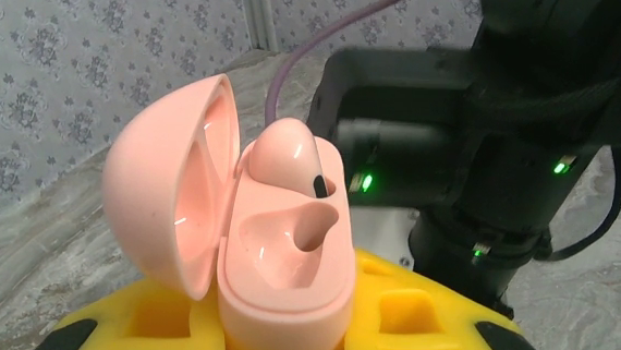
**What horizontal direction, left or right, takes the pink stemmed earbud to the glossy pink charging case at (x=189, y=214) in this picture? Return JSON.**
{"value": "left"}

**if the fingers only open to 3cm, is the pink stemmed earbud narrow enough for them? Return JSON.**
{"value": true}

